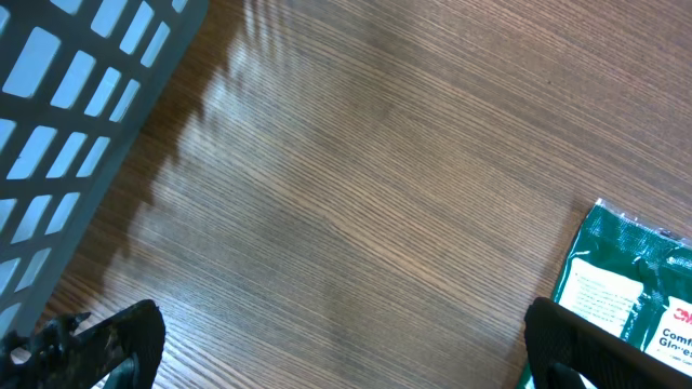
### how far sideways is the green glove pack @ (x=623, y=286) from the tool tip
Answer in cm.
The side offset from the fingertips to the green glove pack @ (x=623, y=286) works out to 19.7 cm right.

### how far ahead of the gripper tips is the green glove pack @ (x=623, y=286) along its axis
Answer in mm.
The forward distance from the fingertips along the gripper's axis to the green glove pack @ (x=623, y=286) is 124 mm.

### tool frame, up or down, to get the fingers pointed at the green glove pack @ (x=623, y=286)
For pointing at the green glove pack @ (x=623, y=286), the required vertical shift in the gripper's frame is down.

